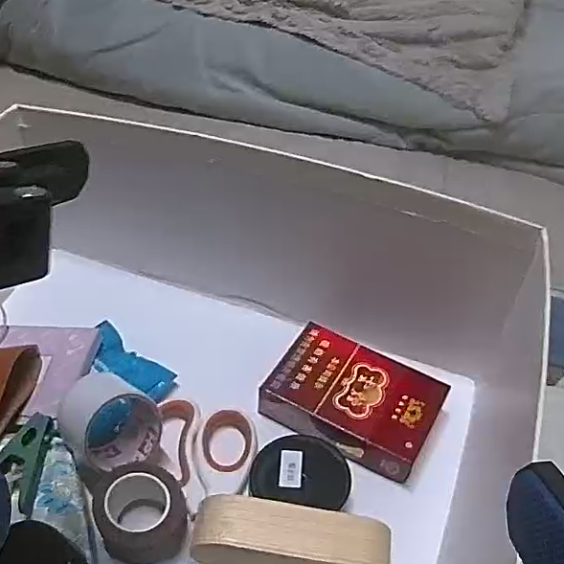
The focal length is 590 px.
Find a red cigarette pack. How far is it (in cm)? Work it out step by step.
Location: (333, 388)
Endpoints: (278, 365), (427, 435)
Span in pixels = sqrt((427 - 278)^2 + (435 - 365)^2) = 165 px
True span: about 8.5 cm
Depth = focal length * true span / span in pixels = 590 * 8.5 / 165 = 30.4 cm
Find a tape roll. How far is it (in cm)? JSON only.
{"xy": [142, 486], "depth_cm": 25.1}
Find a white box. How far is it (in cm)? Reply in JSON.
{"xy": [211, 245], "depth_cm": 34.2}
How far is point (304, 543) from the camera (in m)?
0.224
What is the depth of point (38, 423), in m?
0.268
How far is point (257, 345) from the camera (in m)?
0.346
